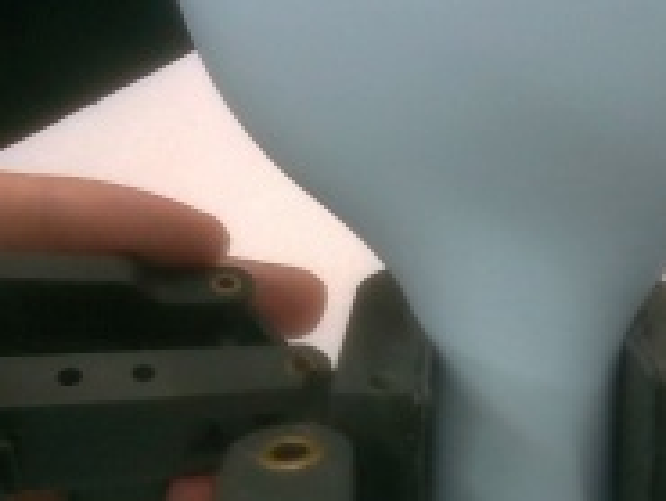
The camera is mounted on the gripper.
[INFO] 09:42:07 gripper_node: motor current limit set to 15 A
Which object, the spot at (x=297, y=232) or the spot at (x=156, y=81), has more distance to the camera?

The spot at (x=156, y=81)

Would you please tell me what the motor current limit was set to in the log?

The motor current limit was set to 15 A.

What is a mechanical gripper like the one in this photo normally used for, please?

Grasping and holding objects.

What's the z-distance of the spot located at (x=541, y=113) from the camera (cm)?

6.9 centimetres

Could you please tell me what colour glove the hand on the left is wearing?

No glove; the fingers are bare.

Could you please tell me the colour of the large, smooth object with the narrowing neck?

Pale greyish blue.

